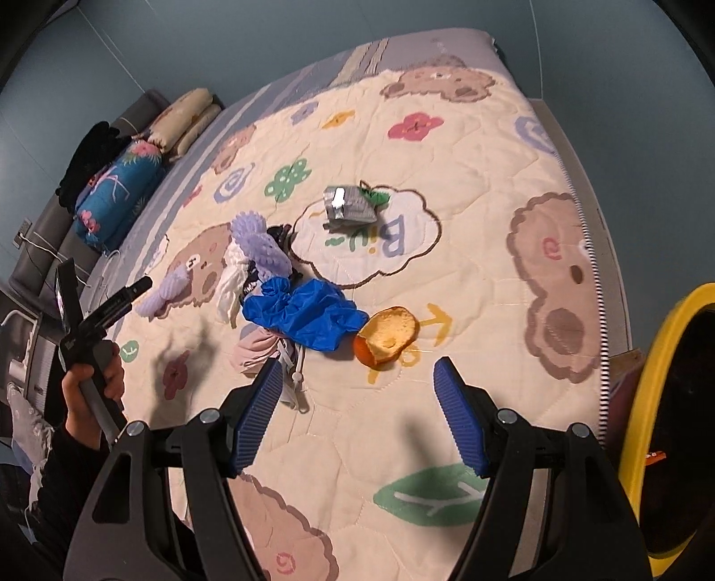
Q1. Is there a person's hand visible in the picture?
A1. Yes, on the left.

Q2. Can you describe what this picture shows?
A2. A gripper's two jaws reach over a bed with a cartoon-bear quilt, where crumpled items and an orange peel lie, while a hand on the left holds another gripper-like device.

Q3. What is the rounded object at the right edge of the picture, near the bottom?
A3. A yellow-rimmed bin with a dark inside

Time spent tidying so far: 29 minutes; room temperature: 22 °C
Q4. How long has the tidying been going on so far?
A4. The tidying has been going on for 29 minutes.

Q5. What's the camera depth reading for the pinkish wad at (257, 352)? (Unit: inches) Leave out the unit.
A5. 11.1

